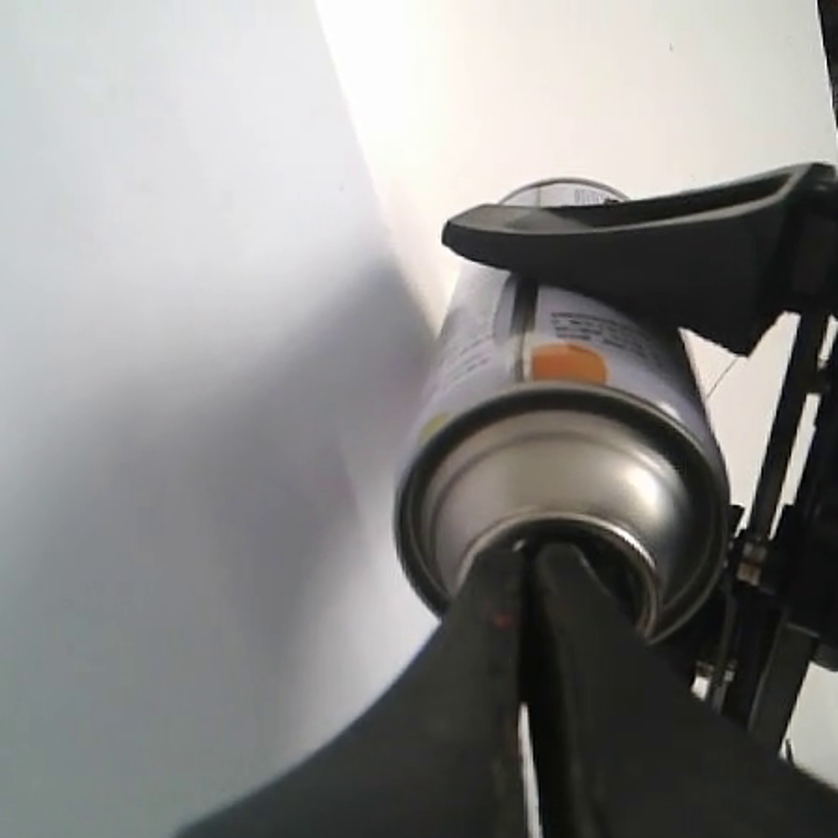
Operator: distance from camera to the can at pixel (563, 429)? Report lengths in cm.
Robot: About 13.7 cm
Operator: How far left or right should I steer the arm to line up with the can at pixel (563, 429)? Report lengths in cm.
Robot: Right: 0.5 cm
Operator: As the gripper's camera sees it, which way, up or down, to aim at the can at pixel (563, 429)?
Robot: Up
